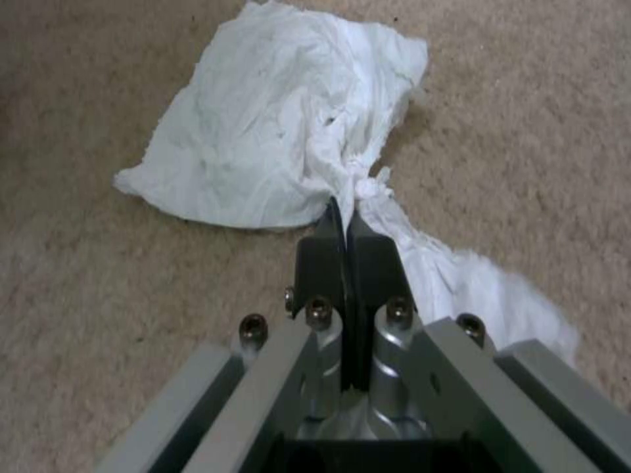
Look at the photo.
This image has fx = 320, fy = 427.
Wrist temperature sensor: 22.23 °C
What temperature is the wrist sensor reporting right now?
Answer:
22.23 °C
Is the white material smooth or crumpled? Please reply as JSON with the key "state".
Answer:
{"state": "crumpled"}
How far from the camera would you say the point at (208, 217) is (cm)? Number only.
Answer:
14
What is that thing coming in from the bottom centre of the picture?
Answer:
It is a mechanical gripper with dark fingertips and grey metal arms.
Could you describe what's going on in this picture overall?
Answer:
A robotic gripper with grey metal arms and dark fingertips reaches in from the bottom of the view. Its tips are at the pinched middle of a crumpled white tissue-like sheet. Beneath it all is a beige, carpet-like surface.
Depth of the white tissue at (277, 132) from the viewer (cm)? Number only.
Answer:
15
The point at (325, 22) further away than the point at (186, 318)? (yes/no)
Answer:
Yes.
